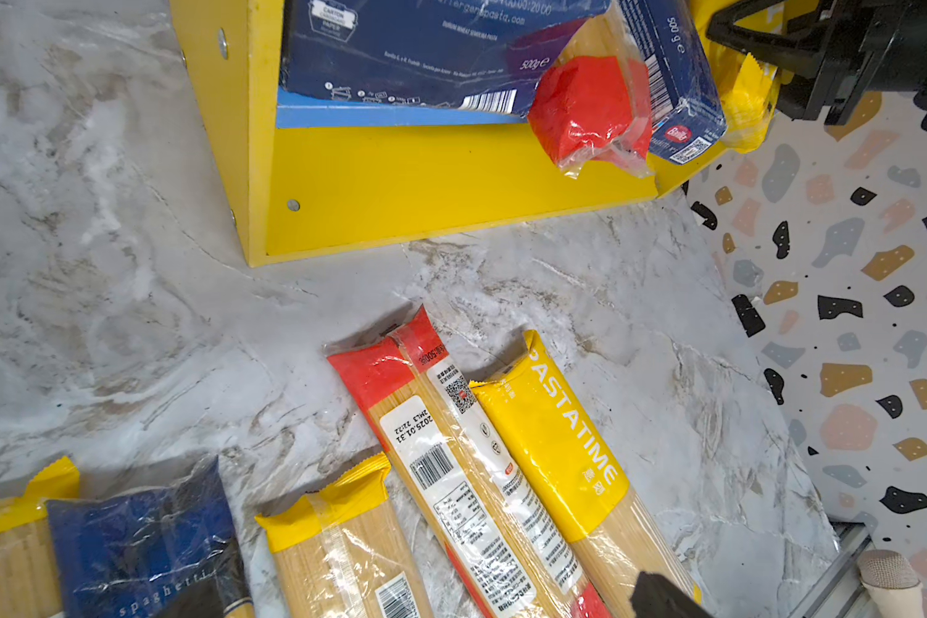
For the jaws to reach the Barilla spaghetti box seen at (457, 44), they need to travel 13 mm to the right, 123 mm up and 151 mm forward.
